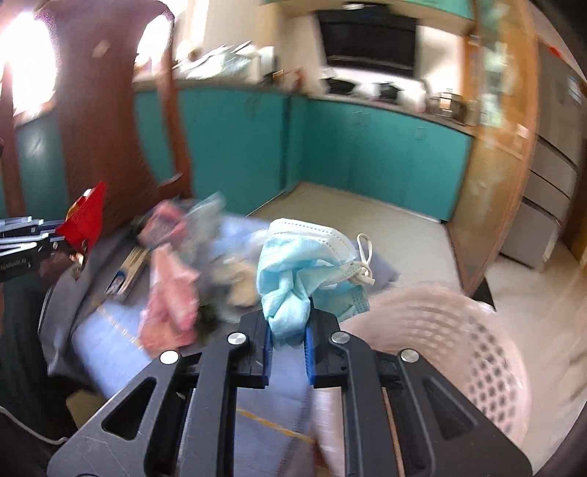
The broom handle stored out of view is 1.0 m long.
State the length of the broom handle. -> 1.0 m
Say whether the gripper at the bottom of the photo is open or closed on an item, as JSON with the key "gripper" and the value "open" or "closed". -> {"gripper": "closed"}
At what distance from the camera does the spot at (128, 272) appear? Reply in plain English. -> It's about 292 millimeters away.
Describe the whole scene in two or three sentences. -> A black gripper holds up a crumpled light blue cloth-like item with ear loops in a kitchen. Behind it are a pile of assorted items on a blue surface and a pale perforated basket, while another gripper at the left holds something red. Kitchen cabinets and a counter with items on it are blurred in the background.
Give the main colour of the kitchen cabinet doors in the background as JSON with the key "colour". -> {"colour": "teal"}
